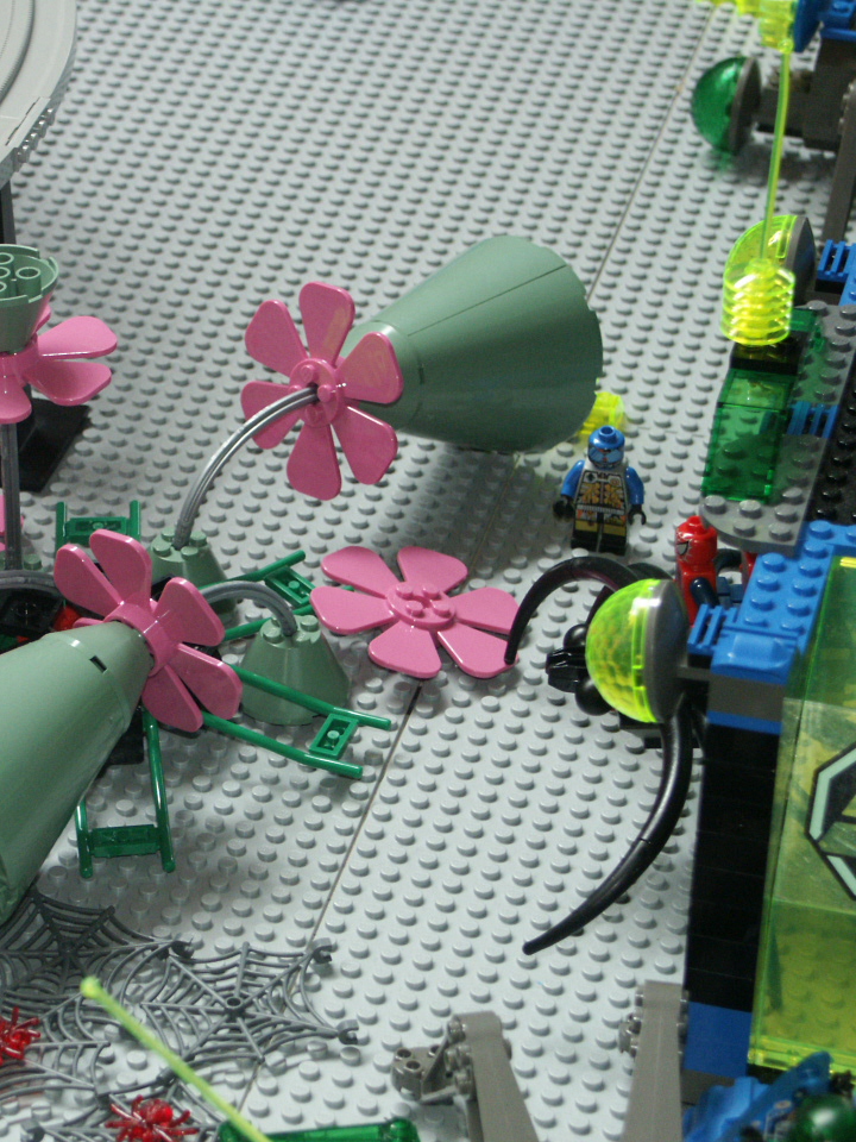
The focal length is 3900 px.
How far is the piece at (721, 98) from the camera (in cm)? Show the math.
Opposite edges: (730, 57), (730, 154)
Real span ~ 3.2 cm
Apparent span = 154 - 57 = 97 px
Distance from the camera = focal length * real span / apparent span = 3900 * 3.2 / 97 = 128.7 cm
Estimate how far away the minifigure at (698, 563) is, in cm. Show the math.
Opposite edges: (692, 515), (692, 624)
Real span ~ 2.7 cm
Apparent span = 624 - 515 = 109 px
Distance from the camera = focal length * real span / apparent span = 3900 * 2.7 / 109 = 96.6 cm
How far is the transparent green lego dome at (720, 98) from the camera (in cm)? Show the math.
Opposite edges: (730, 57), (730, 154)
Real span ~ 3.2 cm
Apparent span = 154 - 57 = 97 px
Distance from the camera = focal length * real span / apparent span = 3900 * 3.2 / 97 = 128.7 cm
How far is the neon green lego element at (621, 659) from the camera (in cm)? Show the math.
Opposite edges: (645, 579), (644, 723)
Real span ~ 3.2 cm
Apparent span = sqrt((645 - 644)**2 + (723 - 579)**2) = 144 px
Distance from the camera = focal length * real span / apparent span = 3900 * 3.2 / 144 = 86.7 cm
